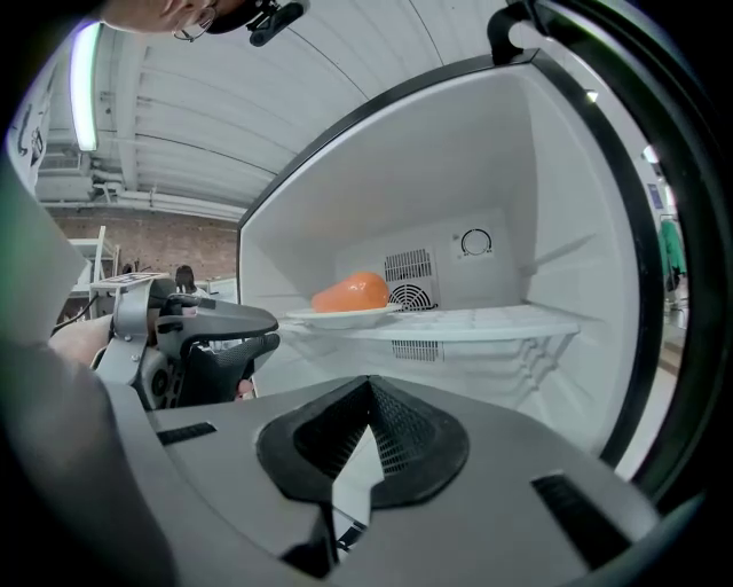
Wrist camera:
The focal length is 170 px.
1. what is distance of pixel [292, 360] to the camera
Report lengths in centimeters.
Approximately 28.4 cm.
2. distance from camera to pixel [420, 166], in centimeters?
The depth is 13.8 cm.
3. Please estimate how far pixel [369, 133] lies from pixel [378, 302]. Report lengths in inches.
5.5 in
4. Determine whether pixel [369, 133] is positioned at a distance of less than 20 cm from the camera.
yes
